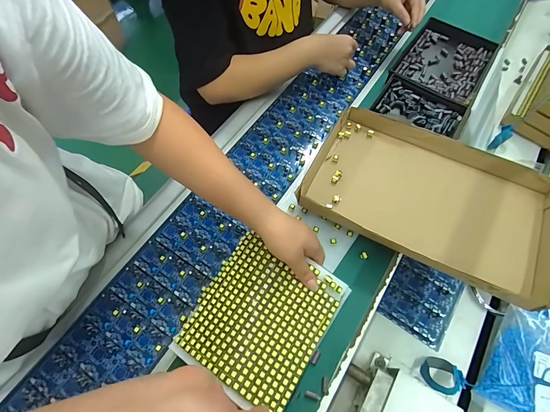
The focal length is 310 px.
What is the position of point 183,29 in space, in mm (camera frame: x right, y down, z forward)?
(-175, -337, 587)

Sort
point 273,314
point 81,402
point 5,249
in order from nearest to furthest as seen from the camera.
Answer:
point 5,249 < point 81,402 < point 273,314

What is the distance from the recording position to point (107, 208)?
1.520 feet

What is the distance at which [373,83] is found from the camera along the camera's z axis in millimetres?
656

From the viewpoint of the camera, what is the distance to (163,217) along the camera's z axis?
0.53 meters

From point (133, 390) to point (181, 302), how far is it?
18.5 centimetres

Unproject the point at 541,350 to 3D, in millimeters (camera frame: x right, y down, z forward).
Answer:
(439, 239, 505)

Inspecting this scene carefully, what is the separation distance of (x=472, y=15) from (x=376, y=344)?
914 millimetres

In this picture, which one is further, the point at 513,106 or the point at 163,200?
the point at 513,106

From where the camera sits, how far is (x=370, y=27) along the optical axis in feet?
2.43

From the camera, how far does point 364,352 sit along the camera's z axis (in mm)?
531

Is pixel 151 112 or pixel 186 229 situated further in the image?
pixel 186 229

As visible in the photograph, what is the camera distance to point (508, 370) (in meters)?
0.51

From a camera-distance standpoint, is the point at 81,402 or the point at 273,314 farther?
the point at 273,314

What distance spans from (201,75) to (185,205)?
288mm

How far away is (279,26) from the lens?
2.279 ft

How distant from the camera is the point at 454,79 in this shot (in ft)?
2.14

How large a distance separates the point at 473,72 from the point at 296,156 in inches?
16.92

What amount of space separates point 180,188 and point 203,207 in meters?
0.05

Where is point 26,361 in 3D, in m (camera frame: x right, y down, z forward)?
(-0.334, 0.209, 0.413)

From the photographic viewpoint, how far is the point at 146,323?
1.484 feet

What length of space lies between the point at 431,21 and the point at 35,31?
779 mm

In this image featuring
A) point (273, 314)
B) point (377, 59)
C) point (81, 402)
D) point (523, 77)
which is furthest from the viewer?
point (523, 77)
